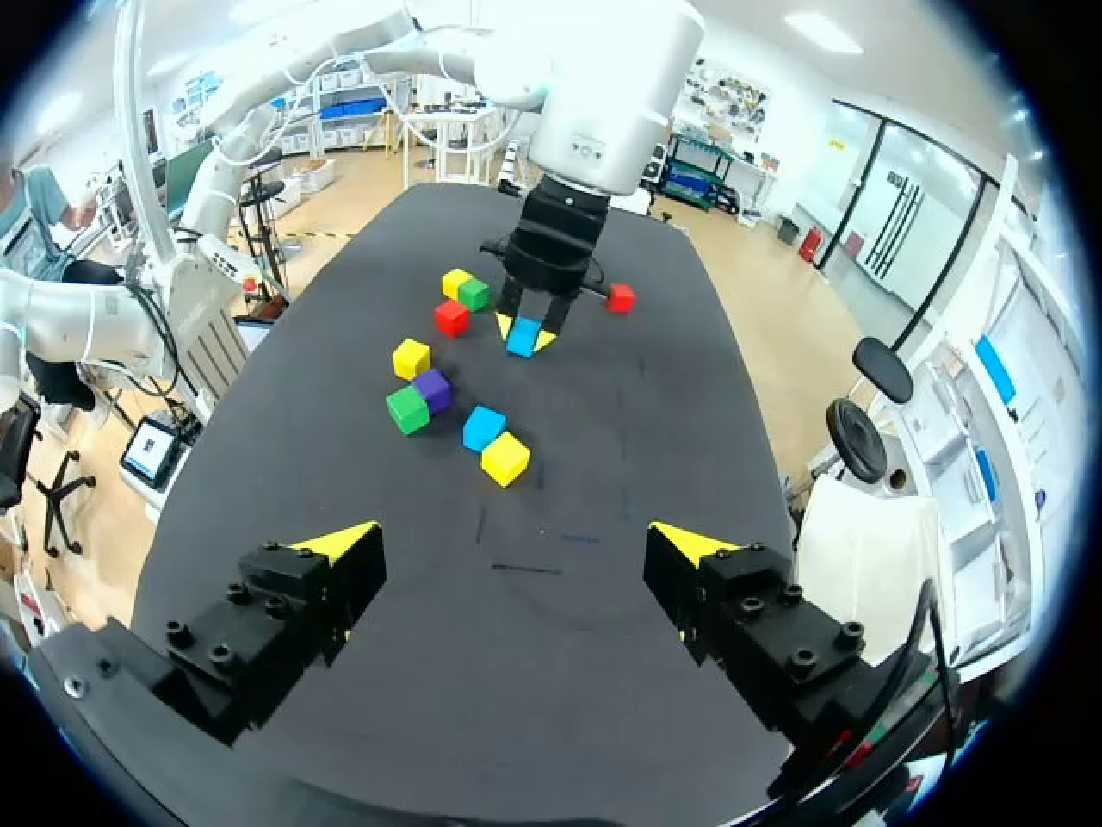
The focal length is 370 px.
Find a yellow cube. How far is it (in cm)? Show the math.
Pixel: (507, 455)
Opposite edges: (489, 474), (521, 442)
Size in pixels = sqrt((521 - 489)^2 + (474 - 442)^2) = 45 px
Actual size ≈ 3.9 cm
Distance = focal length * actual size / size in pixels = 370 * 3.9 / 45 = 32.1 cm
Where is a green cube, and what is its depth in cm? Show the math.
Pixel: (407, 409)
Opposite edges: (398, 391), (419, 427)
Size in pixels = sqrt((419 - 398)^2 + (427 - 391)^2) = 42 px
Actual size ≈ 3.9 cm
Distance = focal length * actual size / size in pixels = 370 * 3.9 / 42 = 34.4 cm
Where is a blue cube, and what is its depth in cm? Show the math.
Pixel: (484, 426)
Opposite edges: (472, 450), (493, 410)
Size in pixels = sqrt((493 - 472)^2 + (450 - 410)^2) = 45 px
Actual size ≈ 4.1 cm
Distance = focal length * actual size / size in pixels = 370 * 4.1 / 45 = 33.7 cm
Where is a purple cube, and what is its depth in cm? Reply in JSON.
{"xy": [434, 388], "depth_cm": 34.1}
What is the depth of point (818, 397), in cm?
166.1
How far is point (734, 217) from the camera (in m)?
3.383
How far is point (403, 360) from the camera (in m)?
0.360
